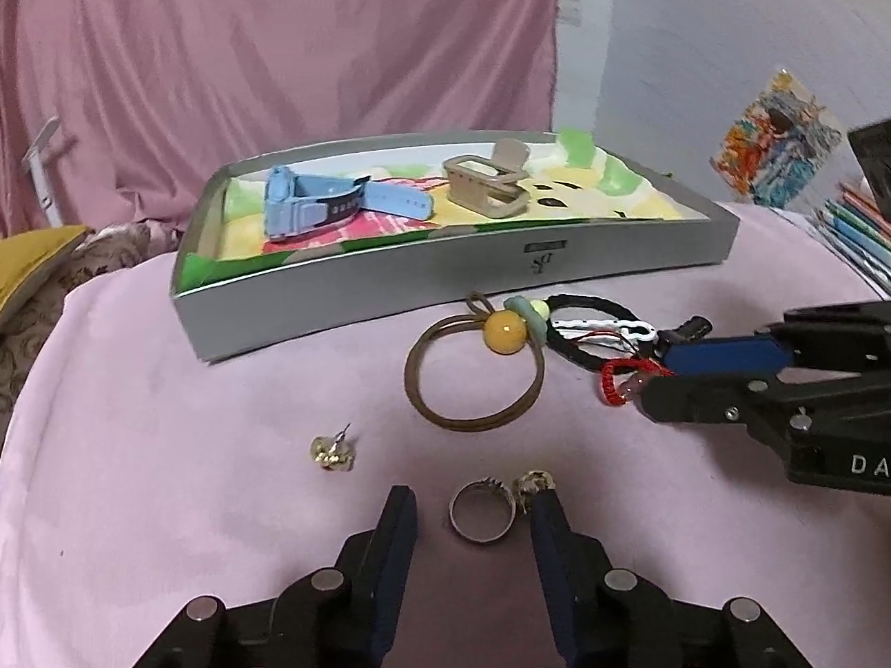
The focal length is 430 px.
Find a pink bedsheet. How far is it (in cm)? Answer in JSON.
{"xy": [156, 478], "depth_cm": 12.0}
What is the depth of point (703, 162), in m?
0.886
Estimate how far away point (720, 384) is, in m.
0.128
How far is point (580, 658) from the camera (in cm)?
6.3
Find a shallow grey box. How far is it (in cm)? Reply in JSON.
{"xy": [244, 314], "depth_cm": 14.8}
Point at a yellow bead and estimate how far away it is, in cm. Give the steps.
Position in the image: (504, 329)
Endpoints: (483, 332), (528, 332)
Size in pixels = 528 - 483 = 45 px
Real size ≈ 1.8 cm
Depth = focal length · real size / size in pixels = 430 · 1.8 / 45 = 17.2 cm
